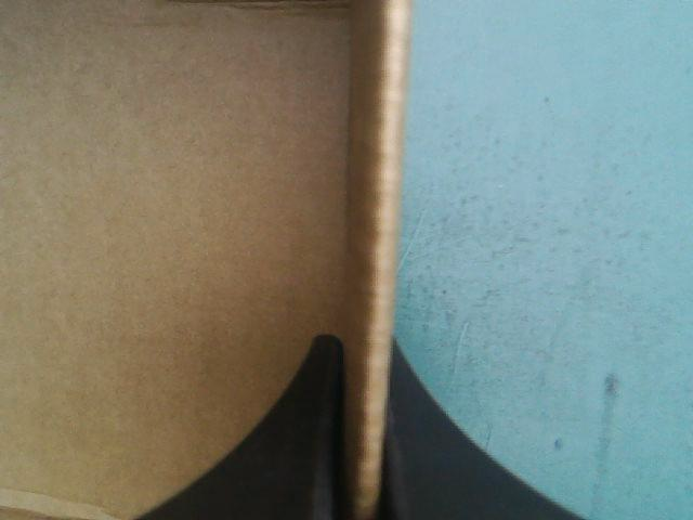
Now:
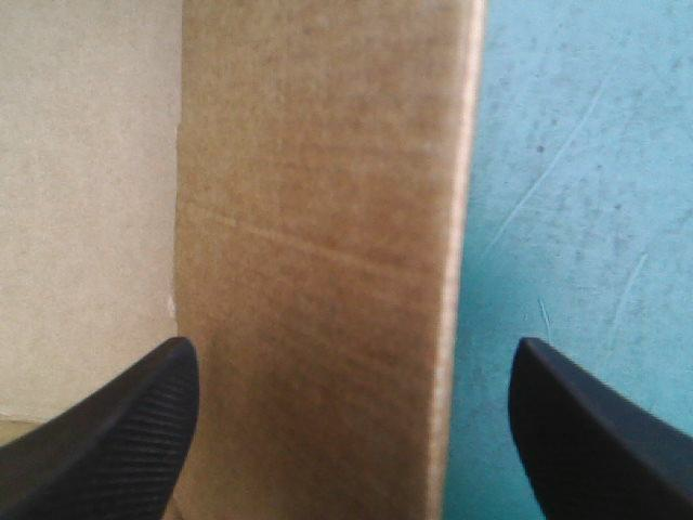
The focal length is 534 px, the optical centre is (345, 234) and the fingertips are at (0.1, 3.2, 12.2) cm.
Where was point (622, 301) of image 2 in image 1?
[457, 356]
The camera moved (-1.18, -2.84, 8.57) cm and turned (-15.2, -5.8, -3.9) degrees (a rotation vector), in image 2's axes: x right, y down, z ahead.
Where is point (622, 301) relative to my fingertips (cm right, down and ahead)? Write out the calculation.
Same point in image 1: (457, 356)
Lens distortion: small
Without the rotation = (457, 356) rotated by (15.2, 5.8, 3.9) degrees = (507, 223)
Parallax in x = 507 - 622 = -115 px
Pixels from centre = 507 - 345 = 162 px
Depth = (focal length · move right - pixels from centre · move ahead) / parallax = (534 · (-1.18) - 162 · 8.57) / (-115) = (-630.12 - 1388.34) / (-115) = -2018.46 / (-115) = 17.6 cm
Right of the camera = (x - centre x) · depth / focal length = (622 - 345) · 17.6 / 534 = 9.1 cm
Down from the camera = (y - centre y) · depth / focal length = (301 - 234) · 17.6 / 534 = 2.2 cm
Offset = (right, down, depth) - fingertips = (9.1, 2.2, 17.6) - (0.1, 3.2, 12.2) = (9.0, -1.0, 5.4) cm
Is that point where the fingertips would close? no
